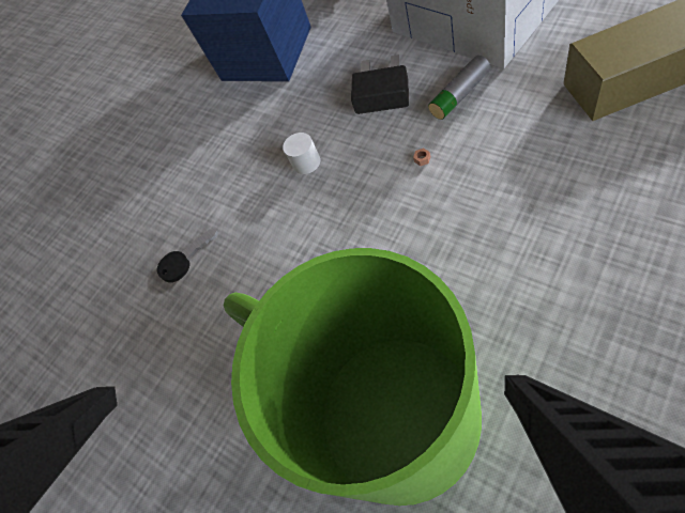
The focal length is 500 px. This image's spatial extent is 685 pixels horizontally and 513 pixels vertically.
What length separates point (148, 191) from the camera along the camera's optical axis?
376mm

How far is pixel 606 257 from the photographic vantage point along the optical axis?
0.861 ft

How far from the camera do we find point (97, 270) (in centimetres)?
35.2

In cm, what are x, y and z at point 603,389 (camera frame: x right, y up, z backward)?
(12.5, -6.4, -23.3)

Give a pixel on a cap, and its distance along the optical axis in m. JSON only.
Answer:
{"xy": [302, 153], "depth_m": 0.327}

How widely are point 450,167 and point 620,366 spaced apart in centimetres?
15.1

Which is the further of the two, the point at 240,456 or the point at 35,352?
the point at 35,352

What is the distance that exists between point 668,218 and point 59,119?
0.470 m

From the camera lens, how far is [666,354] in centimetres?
23.3

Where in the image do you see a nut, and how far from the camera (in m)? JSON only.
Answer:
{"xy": [420, 154], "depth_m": 0.324}

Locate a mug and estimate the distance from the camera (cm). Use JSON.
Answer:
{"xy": [359, 378], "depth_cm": 26.4}

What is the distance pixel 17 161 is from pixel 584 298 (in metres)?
0.447

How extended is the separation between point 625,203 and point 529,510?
17.1 centimetres

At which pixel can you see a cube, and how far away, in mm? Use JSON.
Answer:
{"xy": [249, 36], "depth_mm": 362}

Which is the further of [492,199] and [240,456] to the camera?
[492,199]

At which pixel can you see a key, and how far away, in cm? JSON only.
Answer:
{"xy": [180, 261], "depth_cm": 33.2}

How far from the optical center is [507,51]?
333 millimetres

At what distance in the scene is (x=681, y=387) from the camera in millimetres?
225

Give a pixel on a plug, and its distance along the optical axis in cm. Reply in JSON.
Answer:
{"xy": [380, 88], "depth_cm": 34.1}

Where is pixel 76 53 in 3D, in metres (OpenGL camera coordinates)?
(-0.252, 0.193, -0.487)

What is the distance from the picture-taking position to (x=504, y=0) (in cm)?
29.7

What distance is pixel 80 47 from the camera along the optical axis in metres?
0.491
